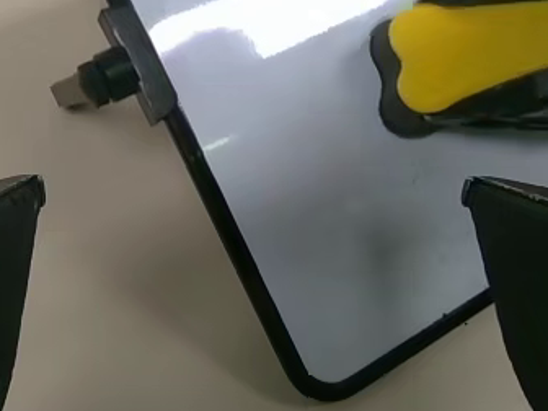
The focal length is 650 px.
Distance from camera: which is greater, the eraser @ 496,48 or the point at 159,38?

the eraser @ 496,48

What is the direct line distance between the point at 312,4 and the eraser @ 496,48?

around 49 millimeters

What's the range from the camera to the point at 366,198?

around 157 millimeters

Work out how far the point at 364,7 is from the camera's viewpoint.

around 160 millimeters

